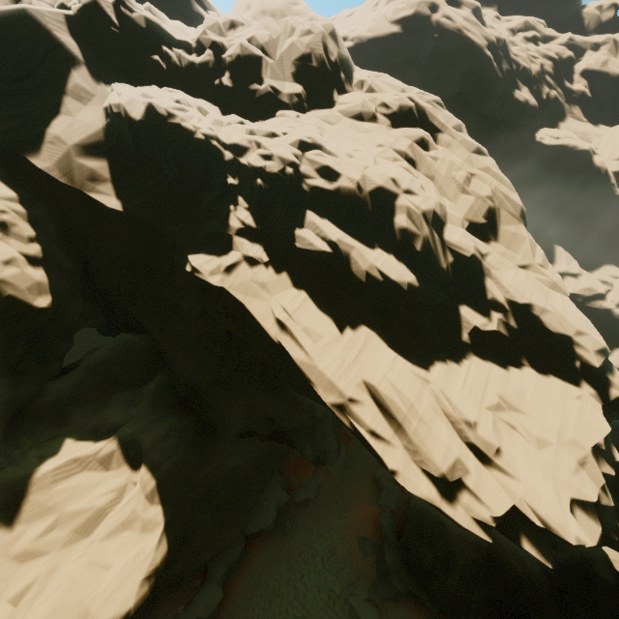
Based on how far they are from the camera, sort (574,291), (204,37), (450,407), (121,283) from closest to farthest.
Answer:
(450,407) < (121,283) < (204,37) < (574,291)

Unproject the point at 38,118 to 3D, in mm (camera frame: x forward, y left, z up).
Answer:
(14305, 12539, 8829)

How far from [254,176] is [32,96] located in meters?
11.1

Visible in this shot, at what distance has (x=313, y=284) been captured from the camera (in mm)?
14023

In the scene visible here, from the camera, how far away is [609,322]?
44781mm

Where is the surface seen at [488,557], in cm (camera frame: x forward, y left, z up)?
(1969, -1141, -1578)

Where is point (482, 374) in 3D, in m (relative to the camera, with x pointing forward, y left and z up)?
(12.80, -7.14, -2.70)

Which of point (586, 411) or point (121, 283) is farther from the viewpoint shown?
point (121, 283)

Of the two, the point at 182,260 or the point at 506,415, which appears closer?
the point at 506,415

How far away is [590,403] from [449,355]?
599 centimetres

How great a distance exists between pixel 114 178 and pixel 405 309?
588 inches

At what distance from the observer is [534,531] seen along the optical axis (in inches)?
401

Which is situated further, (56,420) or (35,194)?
(35,194)

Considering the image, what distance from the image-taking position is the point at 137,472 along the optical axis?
42.4 ft

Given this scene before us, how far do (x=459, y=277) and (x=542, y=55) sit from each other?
2935 inches

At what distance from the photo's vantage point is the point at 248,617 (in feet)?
51.2

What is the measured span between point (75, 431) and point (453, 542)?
22783 millimetres

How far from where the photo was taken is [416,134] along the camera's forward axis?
1738 centimetres

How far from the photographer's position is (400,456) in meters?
10.4

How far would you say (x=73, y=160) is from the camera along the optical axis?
46.4 ft

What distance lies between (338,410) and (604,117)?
81.7 m

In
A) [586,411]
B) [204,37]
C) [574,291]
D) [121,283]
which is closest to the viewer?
[586,411]

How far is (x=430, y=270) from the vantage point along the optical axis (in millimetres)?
13633
